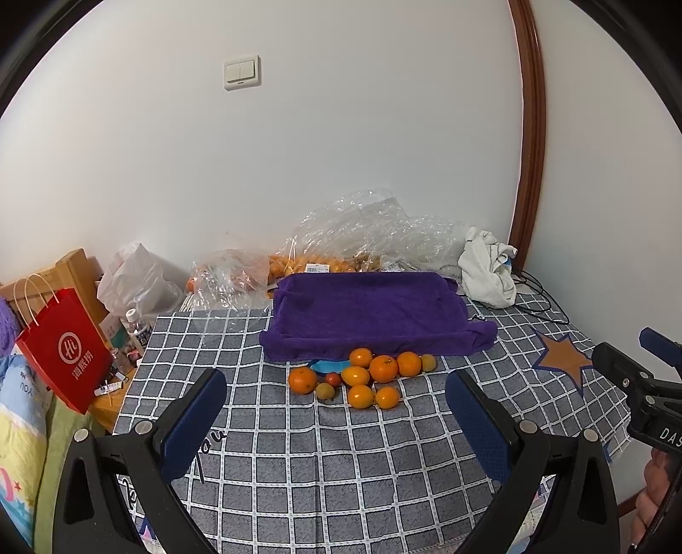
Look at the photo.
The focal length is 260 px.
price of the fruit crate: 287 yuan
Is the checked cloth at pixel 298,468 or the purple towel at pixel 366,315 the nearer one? The checked cloth.
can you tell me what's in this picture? a table with a grey and white checked cloth holds a purple cloth, a bunch of orange and brownish fruit and some clear plastic bags against a white wall, with black gripper jaws at the front.
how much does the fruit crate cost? 287 yuan
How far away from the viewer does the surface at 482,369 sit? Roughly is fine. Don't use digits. Thirty-seven centimetres.
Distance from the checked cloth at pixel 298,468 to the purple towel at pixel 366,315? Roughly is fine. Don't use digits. Thirty-one centimetres.
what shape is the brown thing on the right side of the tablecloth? a five-pointed star
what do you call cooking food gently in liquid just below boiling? simmering
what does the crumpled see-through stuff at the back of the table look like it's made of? clear plastic
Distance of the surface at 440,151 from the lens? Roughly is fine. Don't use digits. Fifty-seven centimetres.
